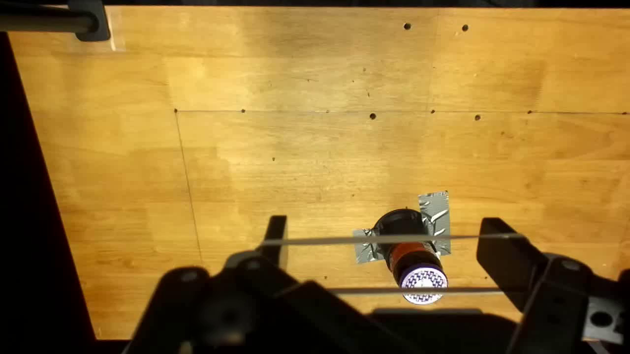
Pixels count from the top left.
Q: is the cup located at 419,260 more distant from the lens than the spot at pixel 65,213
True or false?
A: False.
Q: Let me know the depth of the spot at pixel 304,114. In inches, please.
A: 21.6 inches.
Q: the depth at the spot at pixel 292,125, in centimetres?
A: 55.6 centimetres.
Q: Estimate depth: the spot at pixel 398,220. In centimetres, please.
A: 60.4 centimetres.
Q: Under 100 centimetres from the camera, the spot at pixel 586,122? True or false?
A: True.
